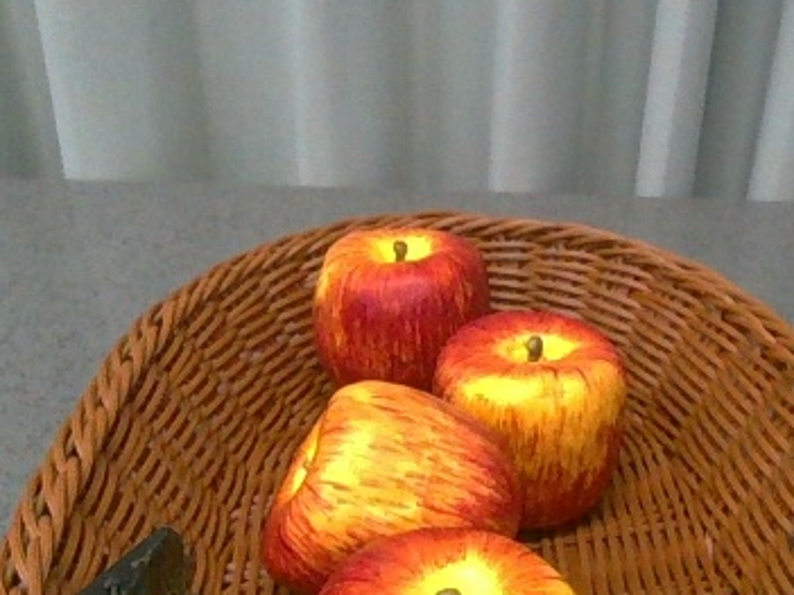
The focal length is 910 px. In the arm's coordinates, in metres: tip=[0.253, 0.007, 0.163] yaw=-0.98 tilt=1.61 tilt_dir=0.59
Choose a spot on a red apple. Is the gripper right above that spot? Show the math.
Red apple: at (397, 290)
Where the gripper would land: below the picture
Error right in the picture ≈ -0.031 m
Error up in the picture ≈ 0.217 m
Picture right, in the arm's axes = (cos(yaw), sin(yaw)) = (cos(-0.98), sin(-0.98)) = (0.557, -0.830)
Picture up, in the arm's axes = (-sin(yaw), cos(yaw)) = (0.830, 0.557)
Move = error right × picture right + error up × picture up = -0.031 × (0.557, -0.830) + 0.217 × (0.830, 0.557) = (0.163, 0.147) m
New position = tip + move = (0.253, 0.007) + (0.163, 0.147) = (0.416, 0.154) m
Distance to move = √(0.163² + 0.147²) = 0.219 m
Lined up (within 0.02 m)? 0.219 ≥ 0.02, so no
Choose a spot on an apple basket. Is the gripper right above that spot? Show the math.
Apple basket: at (754, 566)
Where the gripper would land: below the picture
Error right in the picture ≈ 0.086 m
Error up in the picture ≈ 0.139 m
Picture right, in the arm's axes = (cos(yaw), sin(yaw)) = (cos(-0.98), sin(-0.98)) = (0.557, -0.830)
Picture up, in the arm's axes = (-sin(yaw), cos(yaw)) = (0.830, 0.557)
Move = error right × picture right + error up × picture up = 0.086 × (0.557, -0.830) + 0.139 × (0.830, 0.557) = (0.163, 0.006) m
New position = tip + move = (0.253, 0.007) + (0.163, 0.006) = (0.416, 0.013) m
Distance to move = √(0.163² + 0.006²) = 0.163 m
Lined up (within 0.02 m)? 0.163 ≥ 0.02, so no
